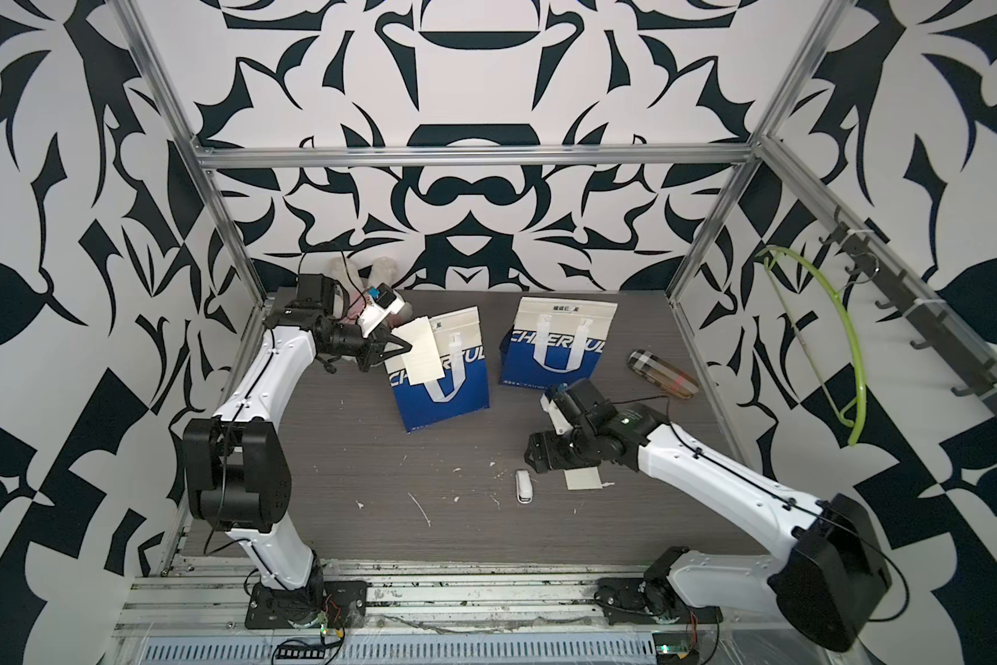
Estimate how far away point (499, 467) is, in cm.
91.4
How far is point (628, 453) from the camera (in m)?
0.58
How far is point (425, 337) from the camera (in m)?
0.82
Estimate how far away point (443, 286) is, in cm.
126.1
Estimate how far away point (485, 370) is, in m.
0.90
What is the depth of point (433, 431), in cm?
95.8
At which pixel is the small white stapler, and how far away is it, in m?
(525, 493), 0.847 m
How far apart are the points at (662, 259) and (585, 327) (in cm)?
46.5
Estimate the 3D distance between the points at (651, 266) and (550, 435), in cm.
70.1
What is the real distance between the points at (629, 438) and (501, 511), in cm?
38.2
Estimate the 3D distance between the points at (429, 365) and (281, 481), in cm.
38.5
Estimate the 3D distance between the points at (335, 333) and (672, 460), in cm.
52.6
